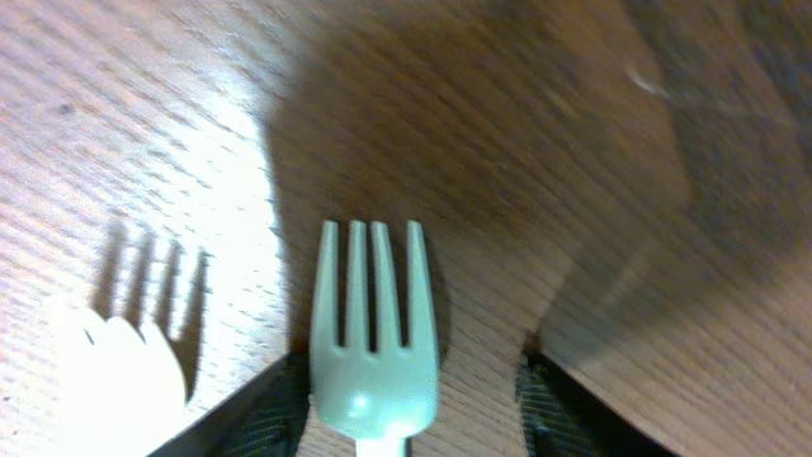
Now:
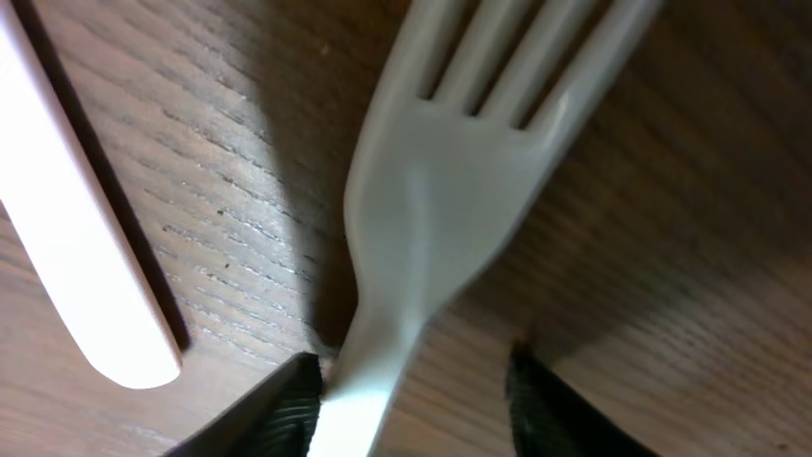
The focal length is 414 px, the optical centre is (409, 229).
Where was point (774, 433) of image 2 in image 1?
out of view
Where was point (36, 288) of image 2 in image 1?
out of view
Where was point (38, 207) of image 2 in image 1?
out of view
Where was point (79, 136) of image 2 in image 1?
out of view
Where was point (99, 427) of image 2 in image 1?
out of view
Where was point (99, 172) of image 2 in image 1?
out of view
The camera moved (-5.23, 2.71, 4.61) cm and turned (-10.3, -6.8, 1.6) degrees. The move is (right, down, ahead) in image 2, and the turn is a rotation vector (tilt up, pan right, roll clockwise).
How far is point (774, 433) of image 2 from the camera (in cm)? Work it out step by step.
In image 1: out of view, so can't triangulate
Estimated depth ≈ 10.3 cm
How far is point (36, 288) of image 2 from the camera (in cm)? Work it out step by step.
In image 1: out of view, so can't triangulate
Estimated depth ≈ 9.2 cm
